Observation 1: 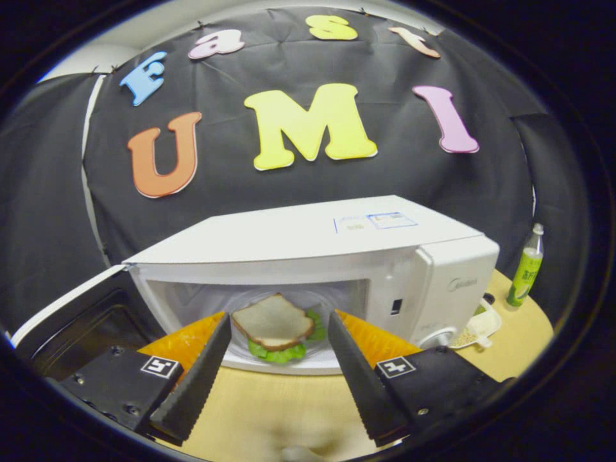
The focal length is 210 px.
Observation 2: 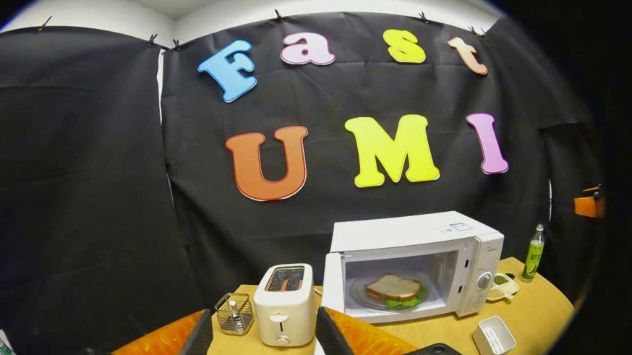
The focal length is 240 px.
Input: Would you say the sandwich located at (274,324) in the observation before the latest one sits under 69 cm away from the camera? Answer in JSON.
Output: {"result": true}
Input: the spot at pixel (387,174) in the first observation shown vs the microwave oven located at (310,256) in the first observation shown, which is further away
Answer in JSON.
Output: {"result": "spot at pixel (387,174) in the first observation shown"}
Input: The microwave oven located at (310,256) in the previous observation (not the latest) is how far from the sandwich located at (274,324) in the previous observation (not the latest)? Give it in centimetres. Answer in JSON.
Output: {"result_cm": 20.9}
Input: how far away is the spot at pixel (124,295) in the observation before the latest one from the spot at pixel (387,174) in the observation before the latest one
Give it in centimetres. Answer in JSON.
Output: {"result_cm": 66.1}
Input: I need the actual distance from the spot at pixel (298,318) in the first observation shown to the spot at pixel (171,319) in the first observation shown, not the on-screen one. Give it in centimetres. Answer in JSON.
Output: {"result_cm": 19.9}
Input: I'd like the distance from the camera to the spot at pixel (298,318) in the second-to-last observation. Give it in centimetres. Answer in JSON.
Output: {"result_cm": 31.2}
